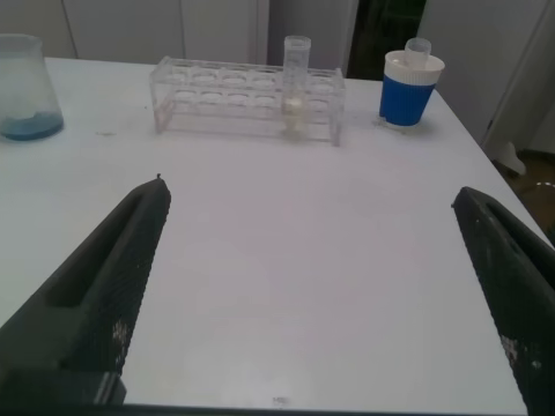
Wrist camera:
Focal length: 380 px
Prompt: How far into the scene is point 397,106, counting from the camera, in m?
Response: 0.514m.

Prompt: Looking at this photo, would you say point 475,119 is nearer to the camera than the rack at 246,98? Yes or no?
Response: No.

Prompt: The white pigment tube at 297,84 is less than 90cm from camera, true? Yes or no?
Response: Yes.

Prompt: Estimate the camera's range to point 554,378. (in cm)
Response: 7.4cm.

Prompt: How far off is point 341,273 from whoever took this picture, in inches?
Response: 12.7in.

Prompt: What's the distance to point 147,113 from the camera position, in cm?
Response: 52.8cm.

